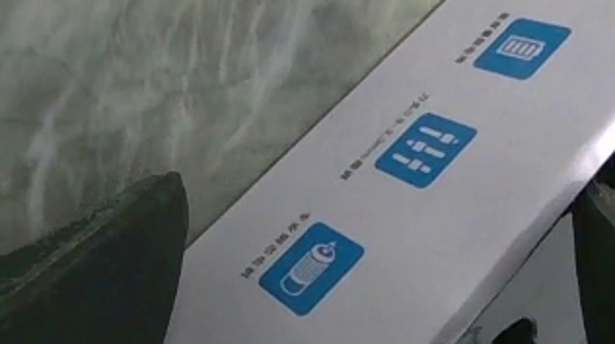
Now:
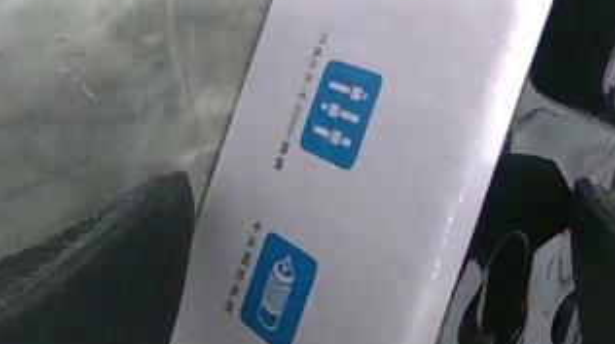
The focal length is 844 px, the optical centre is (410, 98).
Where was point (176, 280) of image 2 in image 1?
on the gripper
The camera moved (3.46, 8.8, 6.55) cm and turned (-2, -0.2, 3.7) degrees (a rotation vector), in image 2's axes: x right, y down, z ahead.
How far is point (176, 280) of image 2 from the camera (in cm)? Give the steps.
In image 1: it moves with the camera, so can't triangulate
Depth by eye ~ 13.9 cm
